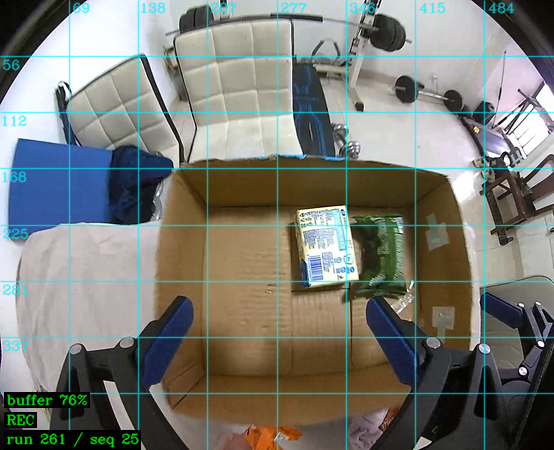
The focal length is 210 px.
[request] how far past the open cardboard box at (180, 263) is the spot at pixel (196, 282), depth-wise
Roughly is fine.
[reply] 3 cm
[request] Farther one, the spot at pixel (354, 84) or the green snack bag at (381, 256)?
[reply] The spot at pixel (354, 84)
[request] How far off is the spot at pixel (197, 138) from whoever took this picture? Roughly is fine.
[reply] 72 cm
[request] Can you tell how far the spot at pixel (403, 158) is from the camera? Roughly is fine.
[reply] 122 cm
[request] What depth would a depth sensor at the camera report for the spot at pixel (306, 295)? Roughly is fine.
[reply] 26 cm
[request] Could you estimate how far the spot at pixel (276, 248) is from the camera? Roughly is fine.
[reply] 28 cm
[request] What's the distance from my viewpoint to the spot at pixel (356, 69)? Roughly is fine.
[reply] 122 cm
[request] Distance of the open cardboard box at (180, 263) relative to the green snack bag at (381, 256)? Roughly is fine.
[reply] 23 cm
